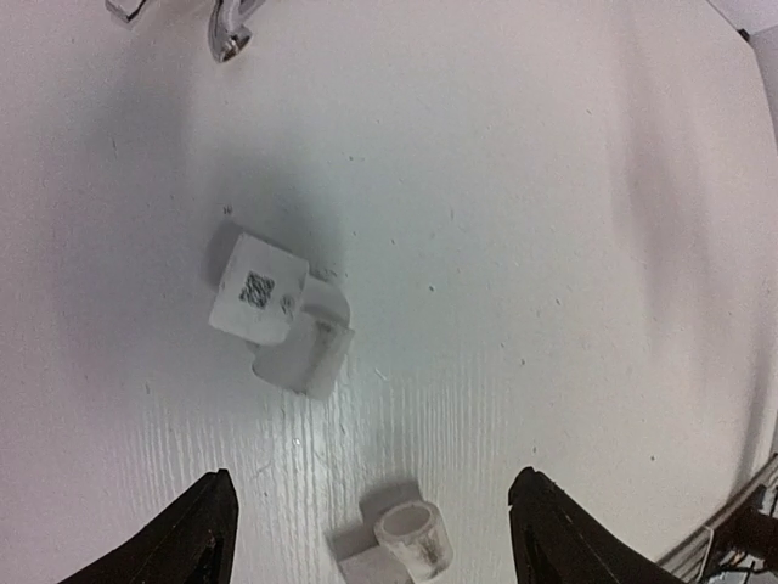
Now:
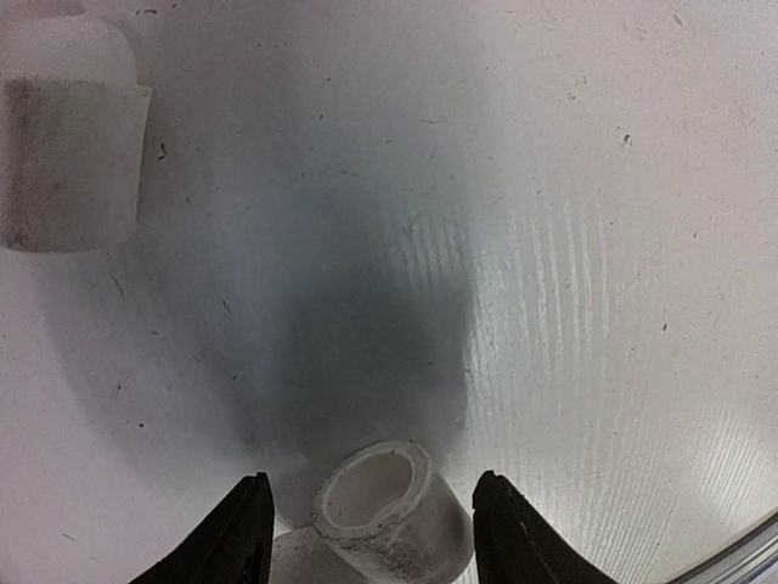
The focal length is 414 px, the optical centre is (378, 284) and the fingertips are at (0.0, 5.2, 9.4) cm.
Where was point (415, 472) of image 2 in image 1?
[431, 511]
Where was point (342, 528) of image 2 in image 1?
[395, 536]
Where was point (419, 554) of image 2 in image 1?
[438, 547]
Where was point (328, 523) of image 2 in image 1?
[386, 534]
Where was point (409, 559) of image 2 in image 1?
[433, 550]
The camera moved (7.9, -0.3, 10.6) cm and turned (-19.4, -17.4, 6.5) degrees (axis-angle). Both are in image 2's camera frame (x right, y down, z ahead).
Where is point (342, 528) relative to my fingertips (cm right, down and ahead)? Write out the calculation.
Match in image 1: (395, 536)
Lens distortion: significant, but it mostly cancels in the depth
With the camera's turn undone = (395, 536) rotated by (19.4, 17.4, -6.5) degrees = (536, 371)
Disparity in x = 536 − 342 = 194 px
Pixels from centre = 536 − 378 = 158 px
Depth = (focal length × move right − pixels from centre × move ahead) / disparity = (414 × 7.9 − 158 × 10.6) / 194 = (3270.6 − 1674.8) / 194 = 1595.8 / 194 = 8.2 cm
Right of the camera ≈ -0.8 cm
Down from the camera ≈ 5.5 cm
From the fingertips = (right, down, depth) − fingertips = (-0.8, 5.5, 8.2) − (0.0, 5.2, 9.4) = (-0.8, 0.3, -1.2) cm
Would the fingertips close on that exact spot? yes
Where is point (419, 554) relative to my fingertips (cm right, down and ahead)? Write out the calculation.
Match in image 1: (438, 547)
Lens distortion: too large to triangulate
Depth by eye ≈ 8.0 cm
Right of the camera ≈ 0.9 cm
Down from the camera ≈ 6.1 cm
From the fingertips = (right, down, depth) − fingertips = (0.9, 6.1, 8.0) − (0.0, 5.2, 9.4) = (0.9, 0.9, -1.4) cm
Would the fingertips close on that exact spot? yes
